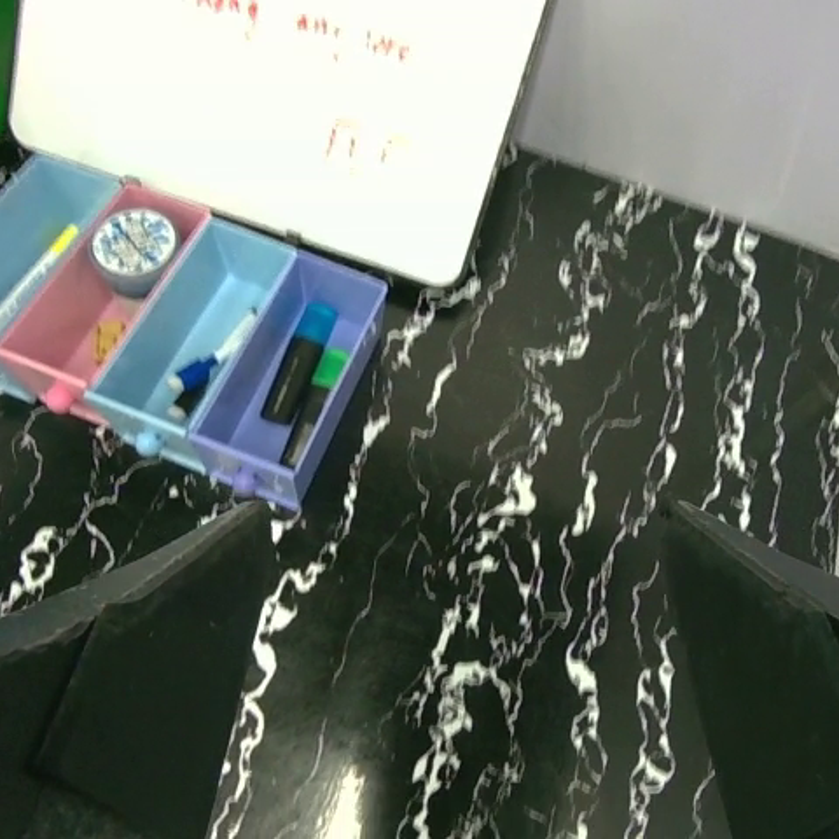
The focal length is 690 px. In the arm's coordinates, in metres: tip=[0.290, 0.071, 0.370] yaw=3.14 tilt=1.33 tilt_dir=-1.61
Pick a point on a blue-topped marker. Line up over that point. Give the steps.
Blue-topped marker: pixel (301, 355)
Spot straight below the gripper: (406, 683)
Error right in the picture ~ -0.090 m
Error up in the picture ~ 0.240 m
Picture right, in the arm's axes = (cos(yaw), sin(yaw)) = (cos(3.14), sin(3.14)) = (-1.000, 0.002)
Picture up, in the arm's axes = (-sin(yaw), cos(yaw)) = (-0.002, -1.000)
Move = error right * picture right + error up * picture up = -0.090 * (-1.000, 0.002) + 0.240 * (-0.002, -1.000) = (0.090, -0.240) m
Goal = tip + move = (0.290, 0.071) + (0.090, -0.240) = (0.380, -0.169) m
Distance to move = sqrt(0.090**2 + (-0.240)**2) = 0.256 m
Lined up to begin with (within 0.02 m)? 0.256 >= 0.02, so no
